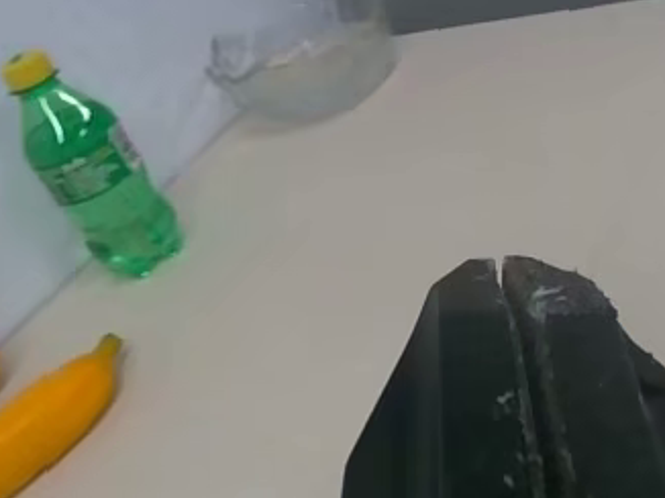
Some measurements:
Pick the farther one: pixel 164,113 or pixel 162,301. Reply in plain English.
That's pixel 164,113.
Pixel 105,266 is less than 29 cm from camera, true?
no
Which one is more in the foreground, pixel 109,337 or pixel 229,105? Reply in plain English.
Closer: pixel 109,337
Could you work out the distance between pixel 478,415 and pixel 615,429? Round it. Reply in plain English.
Close to 1 cm.
For this image, determine the depth of pixel 478,415. Round it. Reply in plain English.
Around 6 cm.
Tell me the distance between the camera and pixel 615,429. Round it. Reply in plain English.
I'd say 6 cm.
Estimate how far pixel 109,337 lies from pixel 229,105 in the physical scene. Round it. Reply in plain English.
30 cm
